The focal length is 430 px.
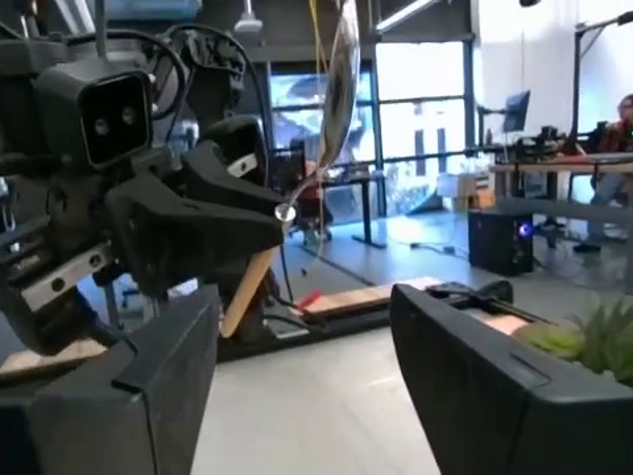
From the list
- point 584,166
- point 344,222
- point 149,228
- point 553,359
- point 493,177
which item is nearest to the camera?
point 553,359

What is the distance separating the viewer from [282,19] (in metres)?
4.085

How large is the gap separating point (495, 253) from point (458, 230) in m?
1.086

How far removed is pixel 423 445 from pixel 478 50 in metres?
5.283

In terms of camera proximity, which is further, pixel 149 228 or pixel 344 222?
pixel 344 222

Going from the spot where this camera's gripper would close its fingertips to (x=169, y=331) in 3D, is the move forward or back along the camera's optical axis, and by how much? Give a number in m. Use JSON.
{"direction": "back", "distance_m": 0.033}

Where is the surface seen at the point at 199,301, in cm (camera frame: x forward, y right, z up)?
(9.4, -2.6, -1.4)

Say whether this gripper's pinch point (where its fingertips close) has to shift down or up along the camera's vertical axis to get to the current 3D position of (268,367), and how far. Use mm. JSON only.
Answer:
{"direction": "down", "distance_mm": 152}

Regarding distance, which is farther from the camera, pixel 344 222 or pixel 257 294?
pixel 344 222

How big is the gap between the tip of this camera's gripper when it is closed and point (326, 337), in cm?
53.1

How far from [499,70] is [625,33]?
4.259ft

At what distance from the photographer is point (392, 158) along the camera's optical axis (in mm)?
4827

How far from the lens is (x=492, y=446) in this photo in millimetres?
69

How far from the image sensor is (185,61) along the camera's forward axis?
45.4 cm

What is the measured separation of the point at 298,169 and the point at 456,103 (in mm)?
2356

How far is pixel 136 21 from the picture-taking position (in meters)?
3.324

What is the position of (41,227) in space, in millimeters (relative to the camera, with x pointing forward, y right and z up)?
(201, -137, 5)

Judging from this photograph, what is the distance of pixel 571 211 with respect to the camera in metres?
3.042

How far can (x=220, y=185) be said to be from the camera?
220mm

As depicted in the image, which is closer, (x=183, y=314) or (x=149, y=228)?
(x=183, y=314)

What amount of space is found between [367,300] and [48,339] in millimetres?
587

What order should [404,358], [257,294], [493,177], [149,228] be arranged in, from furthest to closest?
1. [493,177]
2. [257,294]
3. [149,228]
4. [404,358]

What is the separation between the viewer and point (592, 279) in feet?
9.785

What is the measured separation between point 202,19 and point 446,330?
13.466 ft

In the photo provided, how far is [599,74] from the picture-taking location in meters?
3.569

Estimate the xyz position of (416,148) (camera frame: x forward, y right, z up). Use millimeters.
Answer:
(4916, 1101, 997)

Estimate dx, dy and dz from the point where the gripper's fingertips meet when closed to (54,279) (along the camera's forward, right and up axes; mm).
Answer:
(85, -126, -2)
